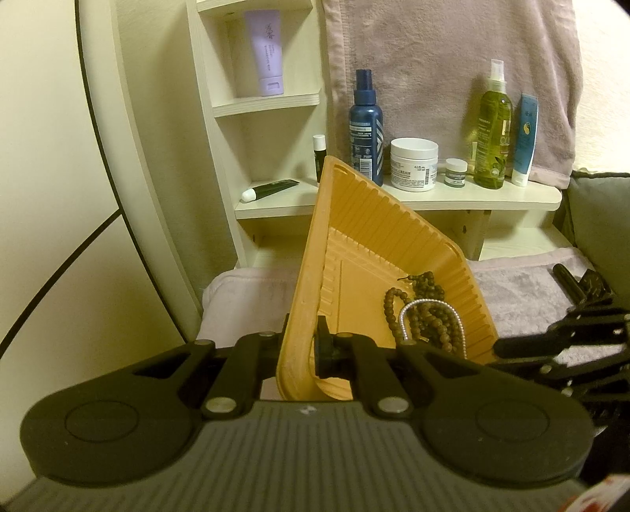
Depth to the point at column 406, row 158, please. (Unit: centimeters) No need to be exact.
approximately 33 cm

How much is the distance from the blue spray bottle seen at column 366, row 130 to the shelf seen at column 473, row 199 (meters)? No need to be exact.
approximately 0.16 m

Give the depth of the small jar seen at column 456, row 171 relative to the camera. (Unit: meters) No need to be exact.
approximately 0.34 m

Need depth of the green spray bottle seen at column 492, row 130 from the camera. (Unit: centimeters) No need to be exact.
approximately 30 cm

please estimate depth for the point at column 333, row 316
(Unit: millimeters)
approximately 226 mm

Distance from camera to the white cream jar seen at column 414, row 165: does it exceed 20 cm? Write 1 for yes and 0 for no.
1

